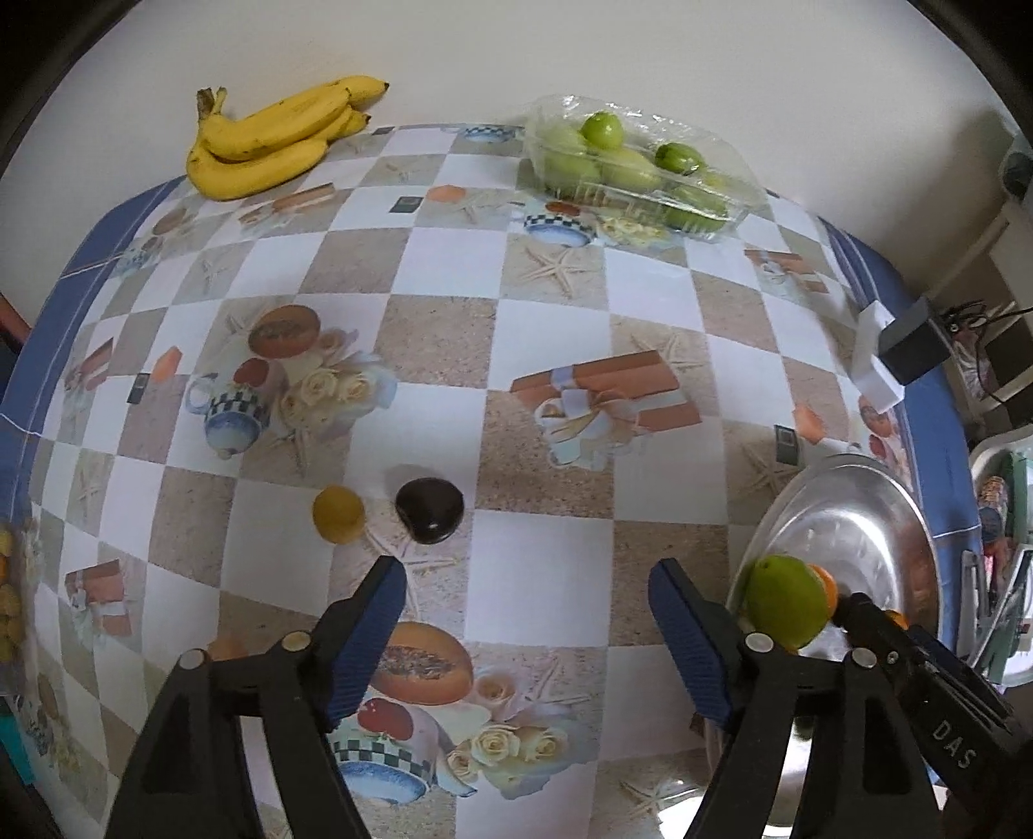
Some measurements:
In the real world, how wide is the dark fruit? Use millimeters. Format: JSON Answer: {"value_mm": 28}
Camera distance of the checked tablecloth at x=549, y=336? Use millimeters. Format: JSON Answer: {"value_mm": 215}
